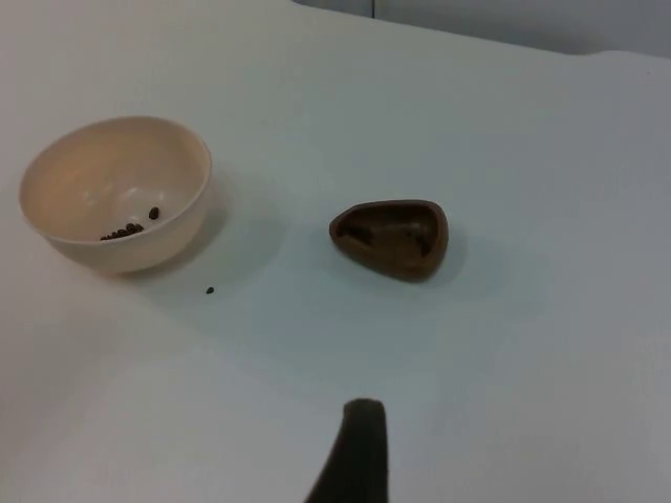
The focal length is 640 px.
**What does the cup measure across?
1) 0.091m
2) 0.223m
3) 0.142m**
1

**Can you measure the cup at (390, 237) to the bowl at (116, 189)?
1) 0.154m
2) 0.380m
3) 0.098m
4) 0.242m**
4

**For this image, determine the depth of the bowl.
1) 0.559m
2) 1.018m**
1

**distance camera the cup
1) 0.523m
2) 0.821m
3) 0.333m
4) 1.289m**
1

